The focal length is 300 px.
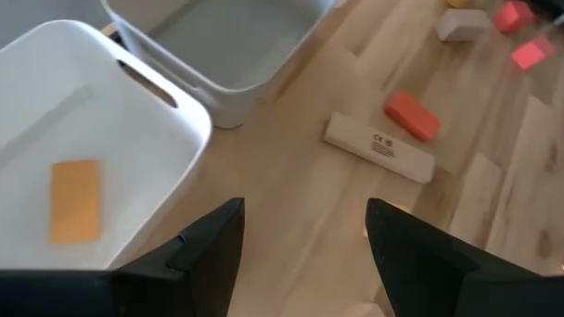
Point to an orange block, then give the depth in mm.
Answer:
[75,202], 222 mm

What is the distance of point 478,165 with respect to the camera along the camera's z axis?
342 millimetres

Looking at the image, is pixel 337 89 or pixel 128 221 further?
pixel 337 89

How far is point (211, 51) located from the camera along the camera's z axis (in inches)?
12.24

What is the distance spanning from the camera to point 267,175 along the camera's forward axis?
28.0 centimetres

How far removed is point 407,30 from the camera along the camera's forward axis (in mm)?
397

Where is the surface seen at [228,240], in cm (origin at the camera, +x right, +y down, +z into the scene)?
(-1.5, 2.3, 8.4)

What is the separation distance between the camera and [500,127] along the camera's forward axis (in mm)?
371

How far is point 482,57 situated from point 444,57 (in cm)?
6.6

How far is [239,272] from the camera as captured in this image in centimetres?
24.4

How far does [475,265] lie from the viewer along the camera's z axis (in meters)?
0.061

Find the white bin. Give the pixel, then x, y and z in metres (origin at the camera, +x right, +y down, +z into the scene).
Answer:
(165, 122), at (-0.103, -0.031, 0.265)

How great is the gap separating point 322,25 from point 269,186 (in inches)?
8.52

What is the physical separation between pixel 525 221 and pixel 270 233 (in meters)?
0.289

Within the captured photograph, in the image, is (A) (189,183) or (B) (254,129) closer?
(A) (189,183)

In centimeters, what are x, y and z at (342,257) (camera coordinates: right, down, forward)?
(5.4, 8.9, 26.8)

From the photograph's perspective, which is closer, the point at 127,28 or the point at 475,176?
the point at 127,28

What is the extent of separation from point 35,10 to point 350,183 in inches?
13.53

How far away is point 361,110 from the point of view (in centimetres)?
33.2
